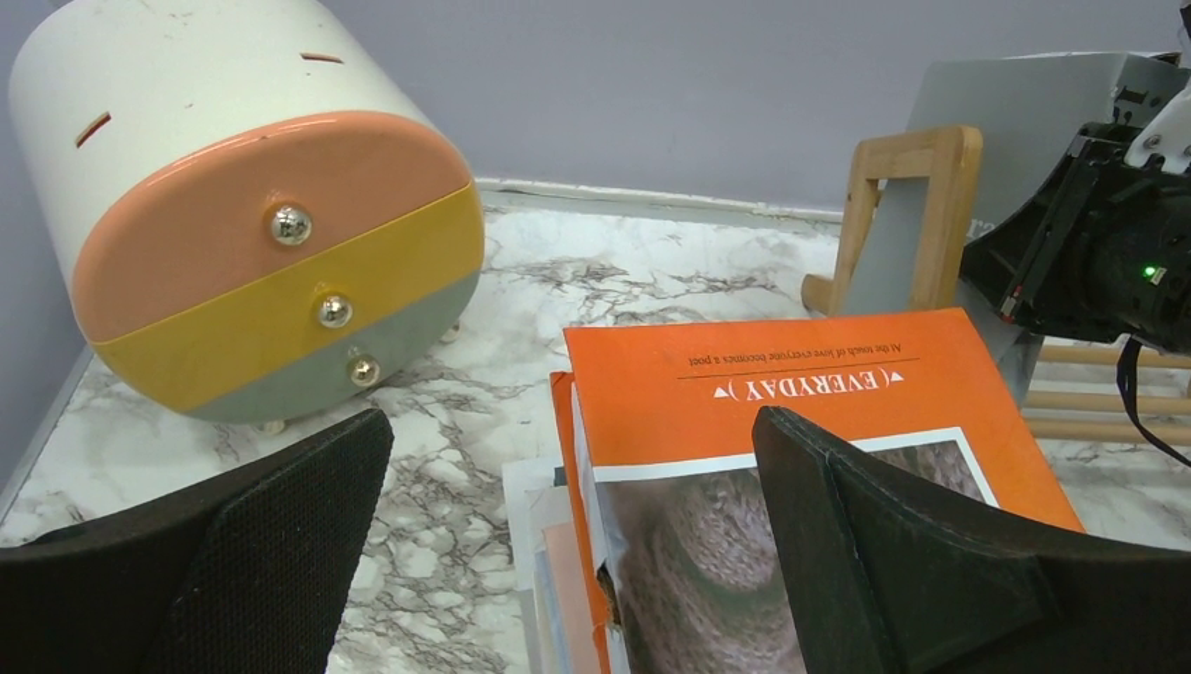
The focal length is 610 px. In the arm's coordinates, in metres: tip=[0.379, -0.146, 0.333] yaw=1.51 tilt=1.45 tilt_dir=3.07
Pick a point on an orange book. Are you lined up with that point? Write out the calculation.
Orange book: at (891, 378)
Where the gripper would land if lowered straight down: (559, 511)
Gap right in the picture ~ 0.125 m
Gap up in the picture ~ 0.049 m
Picture right, in the arm's axes = (cos(yaw), sin(yaw)) = (cos(1.51), sin(1.51)) = (0.061, 0.998)
Picture up, in the arm's axes = (-sin(yaw), cos(yaw)) = (-0.998, 0.061)
Move = gap right * picture right + gap up * picture up = 0.125 * (0.061, 0.998) + 0.049 * (-0.998, 0.061) = (-0.041, 0.128) m
Target = tip + move = (0.379, -0.146) + (-0.041, 0.128) = (0.338, -0.018) m
Length of the move = sqrt((-0.041)**2 + 0.128**2) = 0.134 m
Lined up (within 0.02 m)? 0.134 >= 0.02, so no
